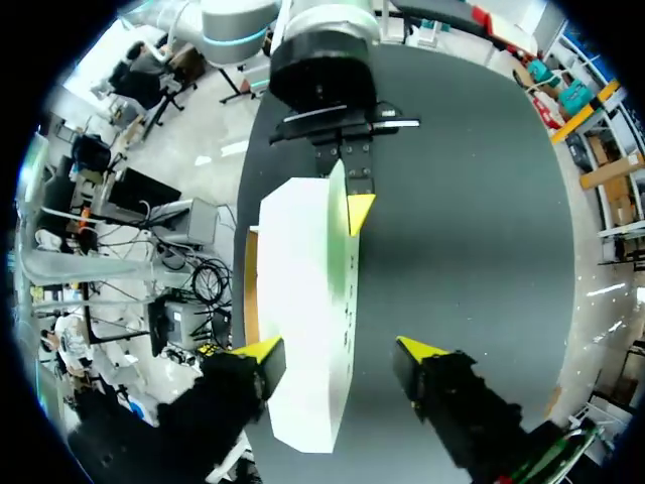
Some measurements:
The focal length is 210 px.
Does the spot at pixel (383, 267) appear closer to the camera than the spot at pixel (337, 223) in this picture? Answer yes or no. no
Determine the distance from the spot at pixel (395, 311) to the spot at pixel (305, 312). 7.7 in
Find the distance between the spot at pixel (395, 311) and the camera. 11.1 in
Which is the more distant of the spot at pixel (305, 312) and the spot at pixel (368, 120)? the spot at pixel (368, 120)
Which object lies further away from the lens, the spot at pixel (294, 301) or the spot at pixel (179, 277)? the spot at pixel (179, 277)
